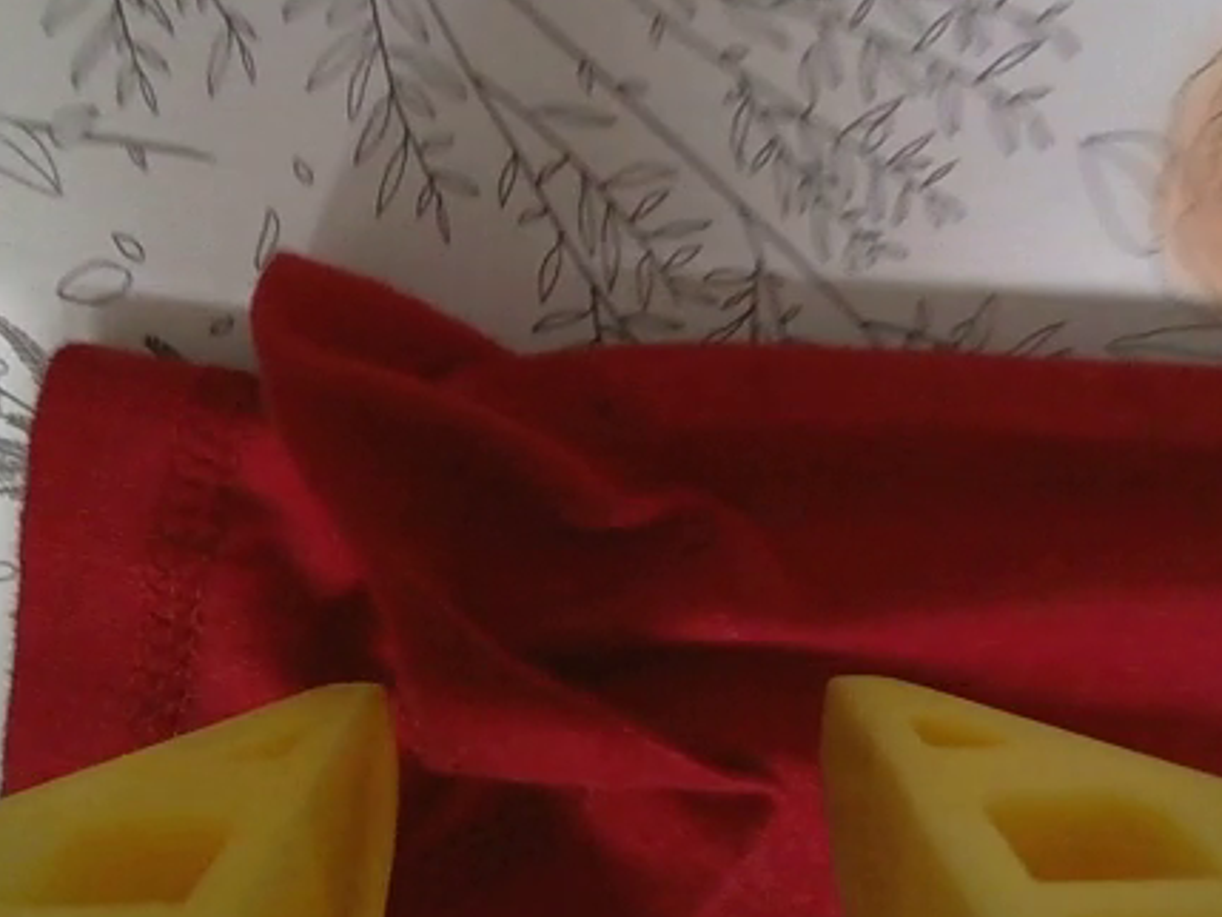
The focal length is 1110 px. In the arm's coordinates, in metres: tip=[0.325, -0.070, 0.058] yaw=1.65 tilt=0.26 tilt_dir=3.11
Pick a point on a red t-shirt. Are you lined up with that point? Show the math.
Red t-shirt: pixel (608, 565)
Spot straight below the gripper: (598, 573)
Gap right in the image ≈ 0.002 m
Gap up in the image ≈ 0.001 m
Image right, in the arm's axes = (cos(yaw), sin(yaw)) = (cos(1.65), sin(1.65)) = (-0.079, 0.997)
Image up, in the arm's axes = (-sin(yaw), cos(yaw)) = (-0.997, -0.079)
Move = gap right × image right + gap up × image up = 0.002 × (-0.079, 0.997) + 0.001 × (-0.997, -0.079) = (-0.001, 0.002) m
Target = tip + move = (0.325, -0.070) + (-0.001, 0.002) = (0.324, -0.068) m
Length of the move = √((-0.001)² + 0.002²) = 0.002 m
Lined up (within 0.02 m)? 0.002 < 0.02, so yes
